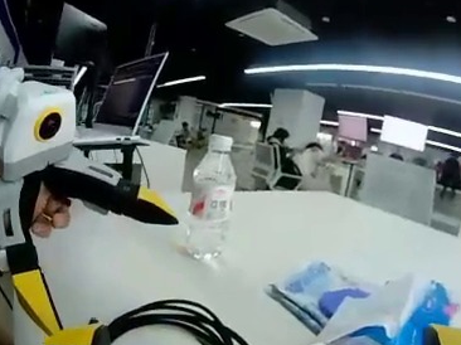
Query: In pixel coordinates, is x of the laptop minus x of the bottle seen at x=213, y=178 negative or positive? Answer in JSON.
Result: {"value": "negative"}
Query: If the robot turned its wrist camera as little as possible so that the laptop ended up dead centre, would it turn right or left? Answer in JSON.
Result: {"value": "left"}
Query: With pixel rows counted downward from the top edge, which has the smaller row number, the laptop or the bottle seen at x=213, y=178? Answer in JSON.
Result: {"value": "the laptop"}
